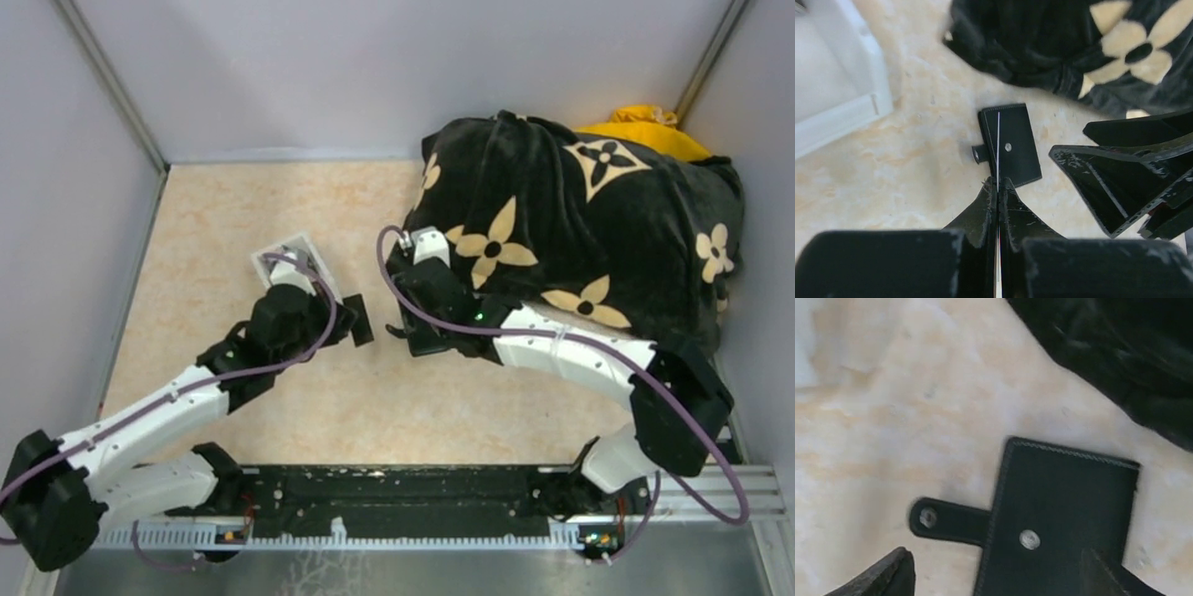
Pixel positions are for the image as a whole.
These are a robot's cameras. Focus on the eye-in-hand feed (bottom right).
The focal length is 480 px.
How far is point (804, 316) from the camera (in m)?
0.259
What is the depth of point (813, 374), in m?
0.252
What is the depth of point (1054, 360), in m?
0.270
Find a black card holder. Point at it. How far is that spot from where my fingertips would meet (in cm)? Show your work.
Where the fingertips would meet: pixel (999, 557), depth ≈ 14.9 cm
Black card holder: pixel (1050, 542), depth ≈ 25.3 cm
Ahead = object depth - fingertip depth = 25.3 - 14.9 = 10.4 cm
Right of the fingertips ≈ 2.4 cm
Down from the fingertips ≈ 0.7 cm
Total distance = √(ahead² + right² + down²) = √(10.4² + 2.4² + 0.7²) = 10.7 cm
